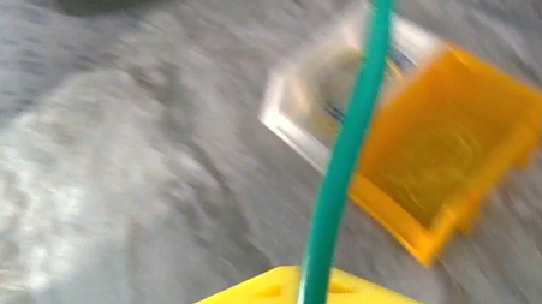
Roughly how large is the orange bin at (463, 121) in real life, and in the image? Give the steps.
Real size ~ 18.1 cm
Opposite edges: (379, 221), (506, 76)
Apparent size = sqrt((506 - 379)**2 + (221 - 76)**2) = 193 px
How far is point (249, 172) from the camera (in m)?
0.55
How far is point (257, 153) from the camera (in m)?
0.56
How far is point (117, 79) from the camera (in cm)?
71.1
